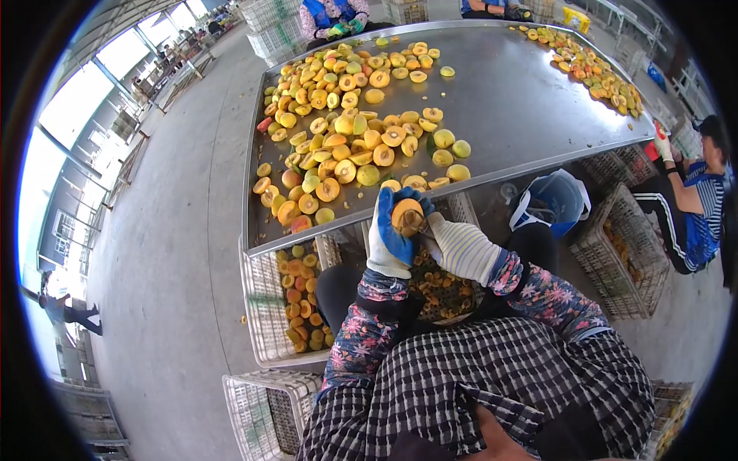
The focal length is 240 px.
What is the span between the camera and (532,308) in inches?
12.26

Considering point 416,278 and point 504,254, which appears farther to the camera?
point 416,278

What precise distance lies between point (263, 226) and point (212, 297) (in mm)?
877

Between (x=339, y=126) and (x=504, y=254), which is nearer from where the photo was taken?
(x=504, y=254)

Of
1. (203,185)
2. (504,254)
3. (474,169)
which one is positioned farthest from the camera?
(203,185)

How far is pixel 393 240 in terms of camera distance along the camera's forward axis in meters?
0.361

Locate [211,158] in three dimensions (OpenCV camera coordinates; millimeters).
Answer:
(-1511, -699, 1671)

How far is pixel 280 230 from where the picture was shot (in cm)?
67.4

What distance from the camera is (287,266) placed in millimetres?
1037

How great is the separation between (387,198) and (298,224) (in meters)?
0.350

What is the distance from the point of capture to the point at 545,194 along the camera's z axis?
0.872 metres

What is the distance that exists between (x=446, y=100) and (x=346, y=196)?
500 mm

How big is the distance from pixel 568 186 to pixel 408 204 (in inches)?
30.45

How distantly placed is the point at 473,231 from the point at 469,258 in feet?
0.155

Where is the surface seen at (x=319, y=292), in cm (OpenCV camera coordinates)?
(-14.0, 13.3, 53.4)

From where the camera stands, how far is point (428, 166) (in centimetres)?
65.2

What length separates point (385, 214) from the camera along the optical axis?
0.360 m

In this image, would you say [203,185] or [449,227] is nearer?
[449,227]

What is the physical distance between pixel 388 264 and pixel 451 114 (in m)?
0.607

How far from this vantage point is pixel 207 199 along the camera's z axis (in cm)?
148.8

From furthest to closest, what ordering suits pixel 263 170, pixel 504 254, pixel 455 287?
pixel 455 287, pixel 263 170, pixel 504 254

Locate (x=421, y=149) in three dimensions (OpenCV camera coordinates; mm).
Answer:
(130, -260, 679)

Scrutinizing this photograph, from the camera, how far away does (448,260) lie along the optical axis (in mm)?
364
